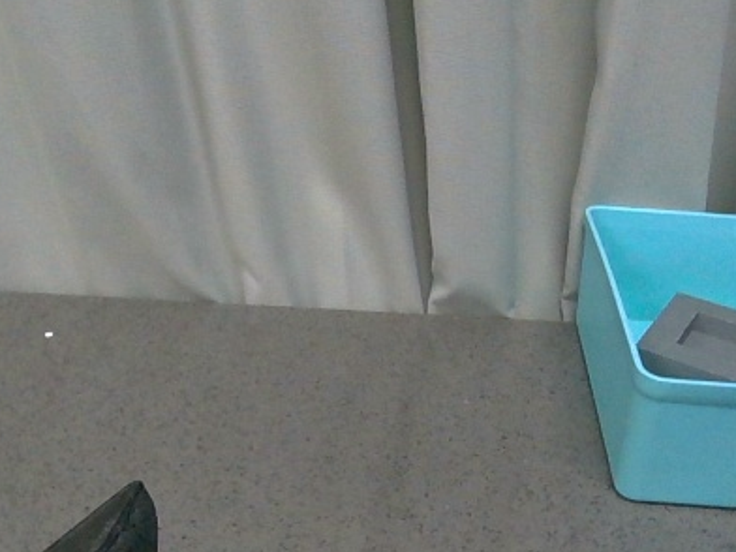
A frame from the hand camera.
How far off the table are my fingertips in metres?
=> 0.265
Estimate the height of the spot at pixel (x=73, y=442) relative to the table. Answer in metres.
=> 0.000
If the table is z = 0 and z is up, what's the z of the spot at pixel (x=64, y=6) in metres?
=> 0.243
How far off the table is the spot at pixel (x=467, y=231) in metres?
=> 0.088
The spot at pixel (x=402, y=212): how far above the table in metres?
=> 0.096
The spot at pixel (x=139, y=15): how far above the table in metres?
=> 0.236
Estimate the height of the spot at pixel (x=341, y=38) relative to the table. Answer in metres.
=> 0.228
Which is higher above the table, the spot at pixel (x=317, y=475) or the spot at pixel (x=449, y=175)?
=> spot at pixel (x=449, y=175)
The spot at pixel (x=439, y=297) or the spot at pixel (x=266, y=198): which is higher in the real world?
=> spot at pixel (x=266, y=198)
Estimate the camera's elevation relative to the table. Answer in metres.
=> 0.337
